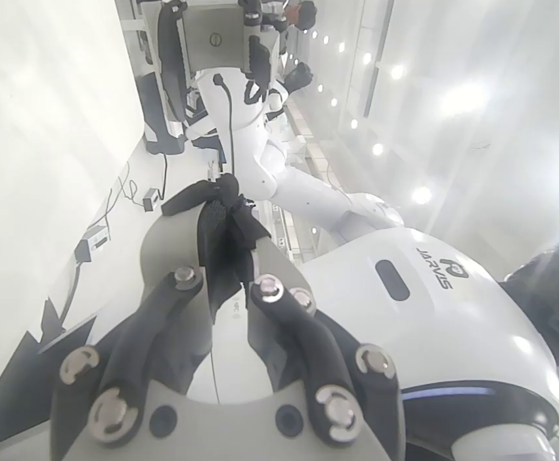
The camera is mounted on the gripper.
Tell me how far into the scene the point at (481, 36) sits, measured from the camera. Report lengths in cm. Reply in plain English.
Seen from the camera, the point at (481, 36) lies at a depth of 428.5 cm.
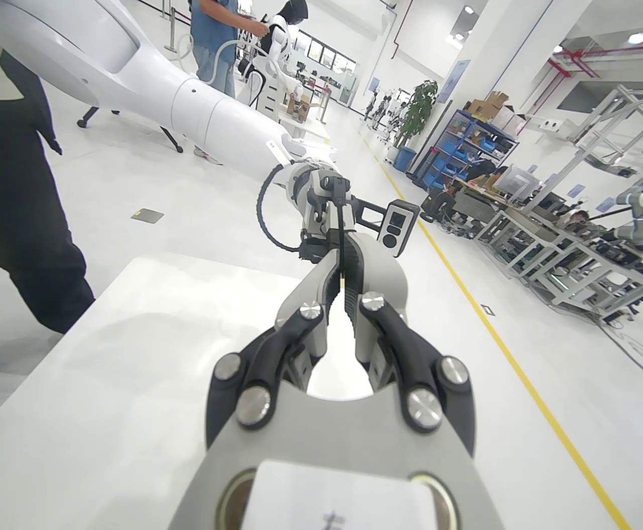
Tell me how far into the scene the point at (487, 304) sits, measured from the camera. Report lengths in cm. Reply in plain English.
Seen from the camera, the point at (487, 304) lies at a depth of 231.7 cm.
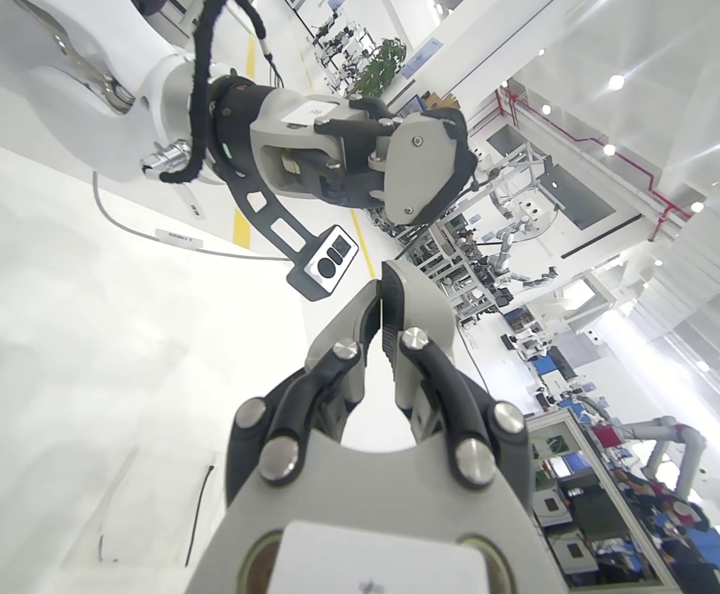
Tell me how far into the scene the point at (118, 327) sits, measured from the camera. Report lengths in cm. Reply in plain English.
Seen from the camera, the point at (118, 327) lies at a depth of 35.5 cm.
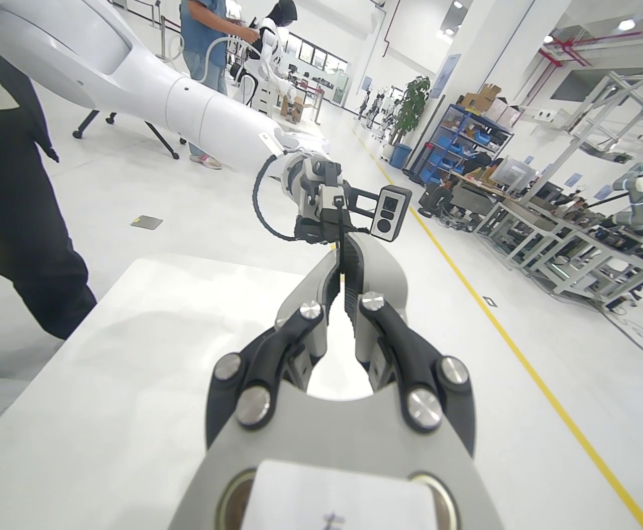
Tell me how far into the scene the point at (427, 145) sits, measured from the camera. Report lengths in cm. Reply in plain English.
Seen from the camera, the point at (427, 145) lies at a depth of 464.7 cm.
